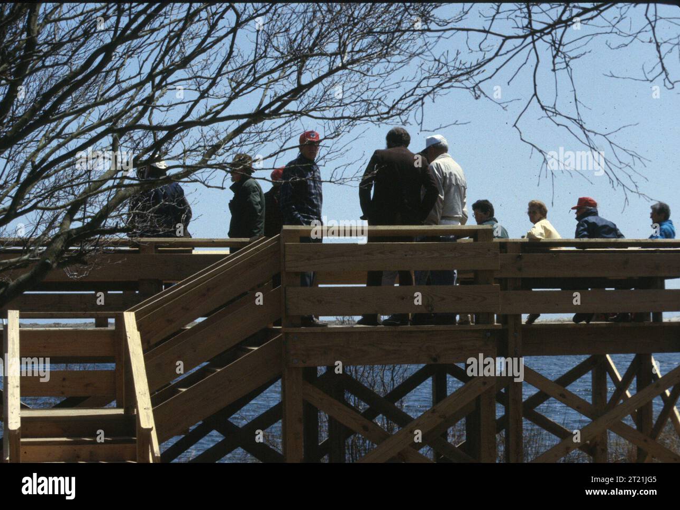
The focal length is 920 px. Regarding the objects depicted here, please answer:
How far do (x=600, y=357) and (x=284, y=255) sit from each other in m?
6.59

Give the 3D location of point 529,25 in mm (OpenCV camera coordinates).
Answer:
(1130, -1364, 5497)

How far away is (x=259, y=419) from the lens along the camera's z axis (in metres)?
12.9

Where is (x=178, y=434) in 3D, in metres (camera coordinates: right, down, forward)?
(-1.62, 1.79, 9.22)

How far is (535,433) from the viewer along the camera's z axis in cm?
2185

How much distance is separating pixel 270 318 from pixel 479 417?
99.4 inches

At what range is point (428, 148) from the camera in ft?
32.4

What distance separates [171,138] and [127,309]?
2323mm

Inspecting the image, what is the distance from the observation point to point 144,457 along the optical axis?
704cm

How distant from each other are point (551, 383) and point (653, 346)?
128cm

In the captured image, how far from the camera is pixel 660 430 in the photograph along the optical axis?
40.4ft

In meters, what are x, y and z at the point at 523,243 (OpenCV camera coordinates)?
(2.02, -0.13, 10.19)

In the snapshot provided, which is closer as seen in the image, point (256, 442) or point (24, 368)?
point (24, 368)

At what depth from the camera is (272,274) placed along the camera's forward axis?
9.19 metres

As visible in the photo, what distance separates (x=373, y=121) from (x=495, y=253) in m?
1.85

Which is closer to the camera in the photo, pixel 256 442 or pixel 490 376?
pixel 490 376

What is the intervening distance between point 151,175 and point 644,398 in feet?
20.8

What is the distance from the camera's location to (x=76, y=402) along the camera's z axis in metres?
13.2

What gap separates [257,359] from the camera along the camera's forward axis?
30.2 feet

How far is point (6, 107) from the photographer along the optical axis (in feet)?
26.5
